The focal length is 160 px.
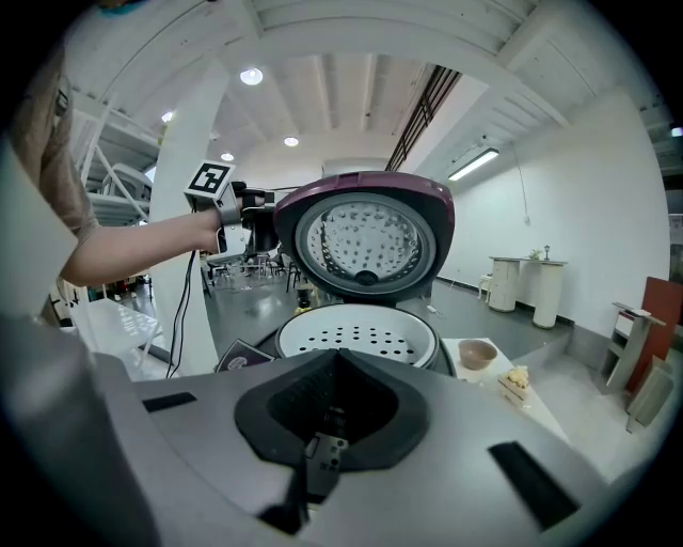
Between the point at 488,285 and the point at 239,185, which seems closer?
the point at 239,185

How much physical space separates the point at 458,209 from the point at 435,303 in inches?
95.31

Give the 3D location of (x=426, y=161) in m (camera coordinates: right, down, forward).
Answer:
(1.470, -1.897, 2.301)

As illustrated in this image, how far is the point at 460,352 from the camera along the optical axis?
1.252 feet

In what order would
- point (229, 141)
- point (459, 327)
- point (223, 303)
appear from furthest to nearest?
point (229, 141) > point (223, 303) > point (459, 327)

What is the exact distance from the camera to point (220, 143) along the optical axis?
15.969 ft

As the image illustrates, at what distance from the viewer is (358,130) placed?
573.8 cm

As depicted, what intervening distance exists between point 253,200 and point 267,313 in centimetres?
227.1

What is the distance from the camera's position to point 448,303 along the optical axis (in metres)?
2.223

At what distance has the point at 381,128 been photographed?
17.929 ft

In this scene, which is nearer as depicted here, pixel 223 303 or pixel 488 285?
pixel 488 285

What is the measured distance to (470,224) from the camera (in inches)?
110.22

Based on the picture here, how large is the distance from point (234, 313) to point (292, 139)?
6.285 m

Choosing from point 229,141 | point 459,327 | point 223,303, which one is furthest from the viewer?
point 229,141

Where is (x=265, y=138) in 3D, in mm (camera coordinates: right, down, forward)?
(-3438, -5963, 5632)

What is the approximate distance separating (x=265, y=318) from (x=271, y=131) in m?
7.682

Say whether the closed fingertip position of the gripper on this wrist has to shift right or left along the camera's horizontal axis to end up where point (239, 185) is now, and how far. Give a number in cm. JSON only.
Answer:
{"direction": "left", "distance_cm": 14.6}

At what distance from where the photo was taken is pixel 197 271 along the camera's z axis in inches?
32.79

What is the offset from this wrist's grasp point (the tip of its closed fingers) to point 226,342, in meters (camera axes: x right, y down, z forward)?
(-1.186, 0.689, 1.281)

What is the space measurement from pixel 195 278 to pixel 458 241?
4.434 meters

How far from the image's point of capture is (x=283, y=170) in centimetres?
634.0

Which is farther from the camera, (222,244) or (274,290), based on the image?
(274,290)

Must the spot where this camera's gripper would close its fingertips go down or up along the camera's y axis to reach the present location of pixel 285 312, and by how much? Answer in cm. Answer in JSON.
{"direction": "down", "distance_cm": 54.2}

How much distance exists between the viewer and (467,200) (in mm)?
2741

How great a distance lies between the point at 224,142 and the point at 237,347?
350.03 inches

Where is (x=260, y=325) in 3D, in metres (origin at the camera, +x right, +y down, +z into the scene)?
(-0.992, 0.668, 1.807)

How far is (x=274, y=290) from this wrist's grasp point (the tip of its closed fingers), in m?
3.642
